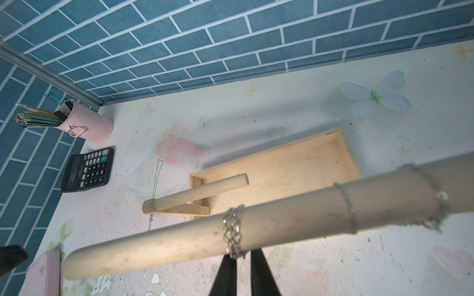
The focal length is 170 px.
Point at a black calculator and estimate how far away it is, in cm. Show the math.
Location: (89, 167)
Edges: (64, 175), (111, 165)
Size in pixels = √((111 − 64)² + (175 − 165)²) = 48 px
Real size ≈ 15.6 cm
Depth = focal length × real size / size in pixels = 170 × 15.6 / 48 = 55.2 cm
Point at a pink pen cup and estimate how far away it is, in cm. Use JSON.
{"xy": [86, 124], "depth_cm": 51.8}
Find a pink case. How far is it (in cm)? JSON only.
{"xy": [42, 280], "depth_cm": 42.4}
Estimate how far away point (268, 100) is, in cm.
40.3
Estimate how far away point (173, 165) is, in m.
0.438
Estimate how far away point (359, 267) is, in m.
0.246
